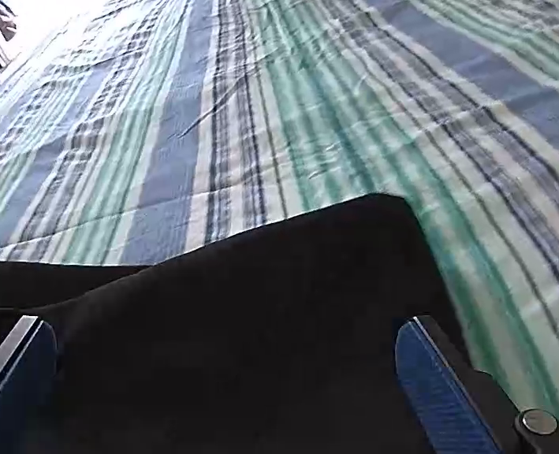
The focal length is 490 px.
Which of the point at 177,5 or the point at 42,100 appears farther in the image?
the point at 177,5

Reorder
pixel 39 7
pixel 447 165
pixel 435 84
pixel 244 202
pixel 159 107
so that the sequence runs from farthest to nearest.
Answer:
pixel 39 7 > pixel 159 107 > pixel 435 84 > pixel 244 202 > pixel 447 165

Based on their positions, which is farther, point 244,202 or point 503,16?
point 503,16

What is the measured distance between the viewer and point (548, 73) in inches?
14.78

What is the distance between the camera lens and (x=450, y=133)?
1.164 feet

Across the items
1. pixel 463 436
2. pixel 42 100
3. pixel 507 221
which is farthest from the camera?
pixel 42 100

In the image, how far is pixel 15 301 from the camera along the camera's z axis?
1.040 ft

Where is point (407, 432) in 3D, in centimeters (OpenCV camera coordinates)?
(5.4, 8.4, 18.2)

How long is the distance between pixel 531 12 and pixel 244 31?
0.450 m

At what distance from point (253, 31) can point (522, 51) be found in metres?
0.449

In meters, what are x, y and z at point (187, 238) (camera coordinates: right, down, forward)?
(-0.066, 0.009, 0.347)

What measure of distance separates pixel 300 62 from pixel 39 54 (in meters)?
1.029

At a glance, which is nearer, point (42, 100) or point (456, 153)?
point (456, 153)

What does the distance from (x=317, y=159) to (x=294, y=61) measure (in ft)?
0.802

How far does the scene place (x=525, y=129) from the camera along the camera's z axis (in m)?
0.325

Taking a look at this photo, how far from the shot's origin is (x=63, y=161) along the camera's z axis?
21.82 inches

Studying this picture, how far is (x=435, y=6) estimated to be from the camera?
1.956ft

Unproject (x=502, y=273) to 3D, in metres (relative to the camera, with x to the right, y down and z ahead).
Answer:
(0.118, 0.026, 0.237)

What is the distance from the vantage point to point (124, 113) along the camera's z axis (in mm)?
599

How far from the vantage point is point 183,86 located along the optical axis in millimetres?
621

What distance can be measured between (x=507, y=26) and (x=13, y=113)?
0.862 m

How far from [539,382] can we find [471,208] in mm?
125

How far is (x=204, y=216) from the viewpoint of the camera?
1.197 ft
